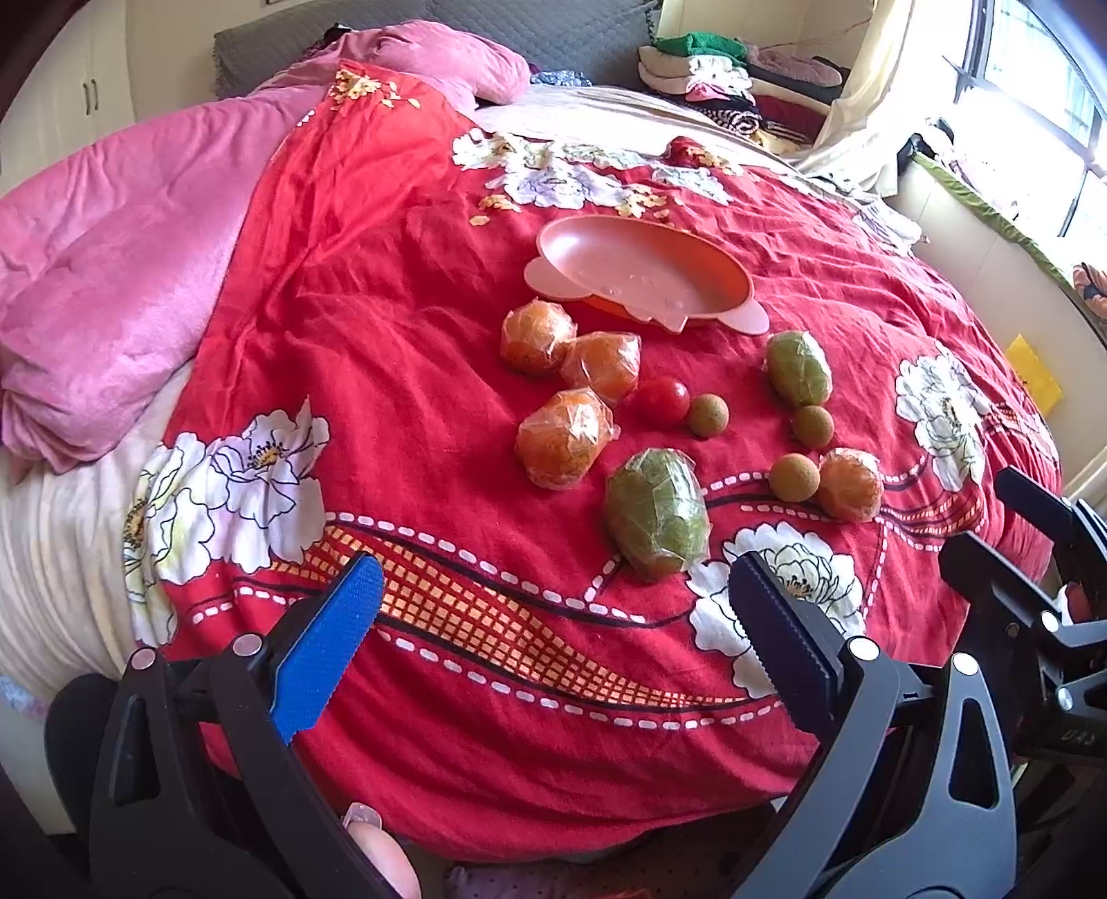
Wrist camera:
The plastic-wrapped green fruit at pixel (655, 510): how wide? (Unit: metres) 0.040 metres
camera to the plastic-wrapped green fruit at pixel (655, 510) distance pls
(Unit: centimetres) 15.6 centimetres
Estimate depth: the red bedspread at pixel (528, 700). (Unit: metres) 0.138 metres
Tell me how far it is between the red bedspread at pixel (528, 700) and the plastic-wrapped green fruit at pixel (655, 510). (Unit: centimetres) 8.7 centimetres
